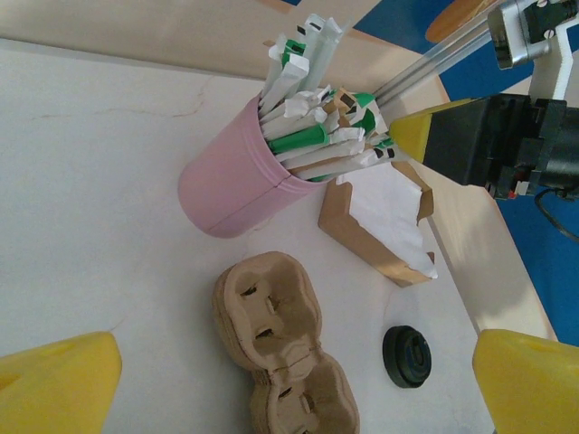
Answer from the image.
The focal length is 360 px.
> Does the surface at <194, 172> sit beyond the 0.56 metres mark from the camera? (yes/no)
No.
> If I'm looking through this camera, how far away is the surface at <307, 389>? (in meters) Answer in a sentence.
The range from the camera to the surface at <307, 389> is 0.378 metres.
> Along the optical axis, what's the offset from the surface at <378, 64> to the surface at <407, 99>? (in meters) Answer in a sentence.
The depth offset of the surface at <407, 99> relative to the surface at <378, 64> is 0.107 metres.
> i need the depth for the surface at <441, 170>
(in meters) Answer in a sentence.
The depth at the surface at <441, 170> is 0.254 metres.
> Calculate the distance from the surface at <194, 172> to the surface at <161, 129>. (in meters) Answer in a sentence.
The vector from the surface at <194, 172> to the surface at <161, 129> has a length of 0.081 metres.
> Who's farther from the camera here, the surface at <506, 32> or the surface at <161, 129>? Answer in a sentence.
Of the two, the surface at <506, 32> and the surface at <161, 129>, the farther is the surface at <161, 129>.
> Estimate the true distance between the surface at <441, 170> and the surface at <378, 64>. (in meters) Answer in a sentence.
Measured in 3D, the distance from the surface at <441, 170> to the surface at <378, 64> is 0.510 metres.
